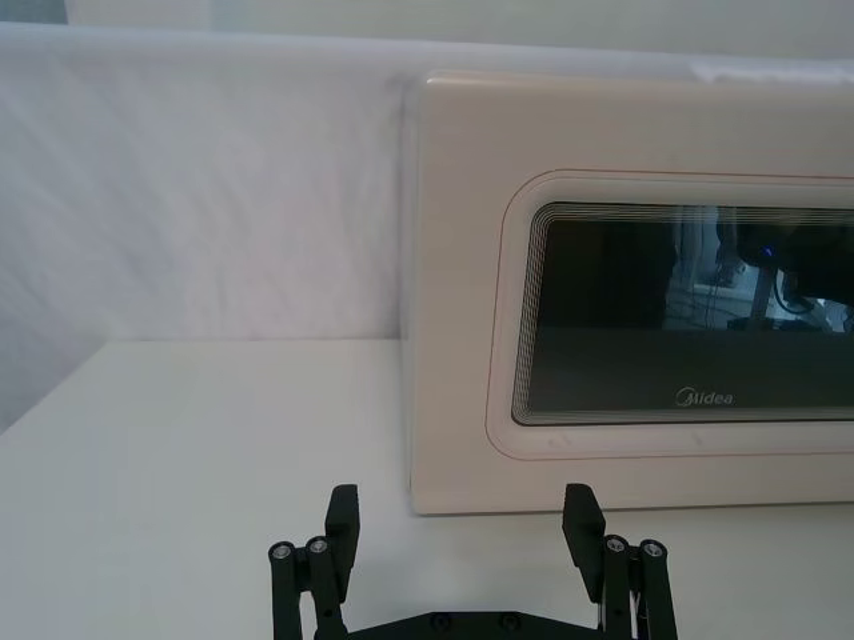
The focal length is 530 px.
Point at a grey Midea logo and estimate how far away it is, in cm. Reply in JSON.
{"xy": [689, 396], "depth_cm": 29.8}
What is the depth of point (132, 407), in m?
0.43
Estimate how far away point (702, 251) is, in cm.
26.3
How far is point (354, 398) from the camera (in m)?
0.47
